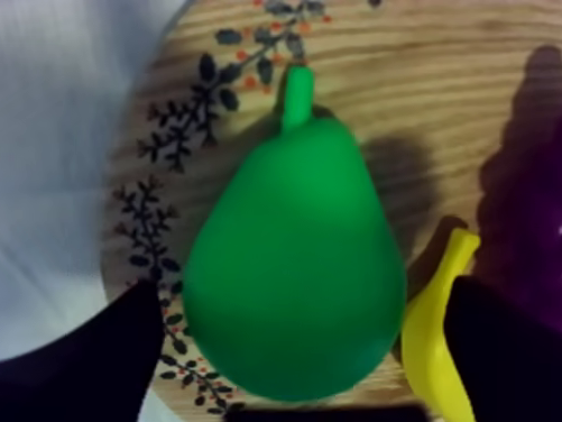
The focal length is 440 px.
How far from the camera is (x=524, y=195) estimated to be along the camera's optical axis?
13.9 cm

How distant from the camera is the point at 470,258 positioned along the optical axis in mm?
168

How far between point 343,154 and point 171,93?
2.27 inches

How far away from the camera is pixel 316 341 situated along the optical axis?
120 millimetres

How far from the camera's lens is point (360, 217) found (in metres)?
0.121

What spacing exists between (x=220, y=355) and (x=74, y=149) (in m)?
0.091

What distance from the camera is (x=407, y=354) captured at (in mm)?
177

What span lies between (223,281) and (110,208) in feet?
0.188

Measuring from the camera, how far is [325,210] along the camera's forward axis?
118 mm

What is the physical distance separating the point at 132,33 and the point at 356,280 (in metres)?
0.106

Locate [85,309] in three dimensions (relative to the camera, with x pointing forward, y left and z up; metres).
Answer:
(0.183, 0.090, -0.045)

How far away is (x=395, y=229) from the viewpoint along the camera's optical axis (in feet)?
0.546

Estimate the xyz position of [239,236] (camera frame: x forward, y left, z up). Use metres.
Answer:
(0.122, 0.012, -0.007)

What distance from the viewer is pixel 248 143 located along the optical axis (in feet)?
0.470

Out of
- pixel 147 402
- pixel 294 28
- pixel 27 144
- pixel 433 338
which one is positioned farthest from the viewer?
pixel 147 402

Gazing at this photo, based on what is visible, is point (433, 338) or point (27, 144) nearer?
point (27, 144)

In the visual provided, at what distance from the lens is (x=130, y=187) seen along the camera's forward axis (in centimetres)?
14.7

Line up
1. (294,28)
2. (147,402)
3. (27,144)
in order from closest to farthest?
1. (294,28)
2. (27,144)
3. (147,402)

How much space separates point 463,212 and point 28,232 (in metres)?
0.181

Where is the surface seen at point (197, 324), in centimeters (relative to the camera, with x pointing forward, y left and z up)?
(12.9, 2.6, -3.5)

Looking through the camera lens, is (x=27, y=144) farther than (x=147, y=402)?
No

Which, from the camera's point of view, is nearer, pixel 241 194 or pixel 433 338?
pixel 241 194
